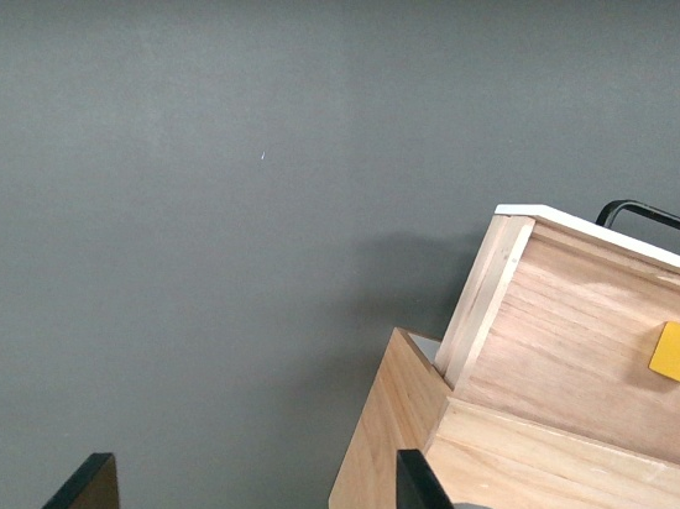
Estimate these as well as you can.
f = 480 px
Q1. By how much, and which way, is the drawer near (582, 335) off to the side of the gripper?
A1. 11.7 in right

Q2. What advance is still needed to bring the fingertips level with the drawer near (582, 335)?
A2. ~11.9 in

